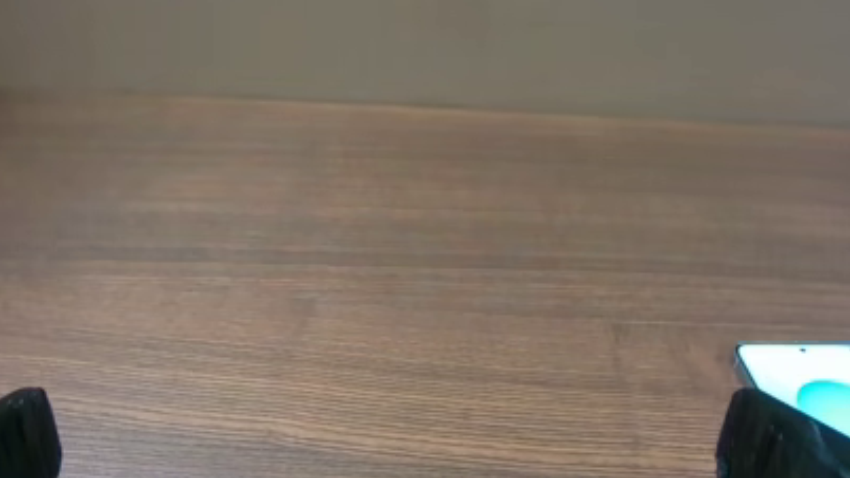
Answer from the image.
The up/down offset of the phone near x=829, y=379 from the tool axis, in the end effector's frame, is 16 cm down.
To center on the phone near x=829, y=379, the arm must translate right.
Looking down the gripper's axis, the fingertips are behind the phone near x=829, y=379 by 18 cm.
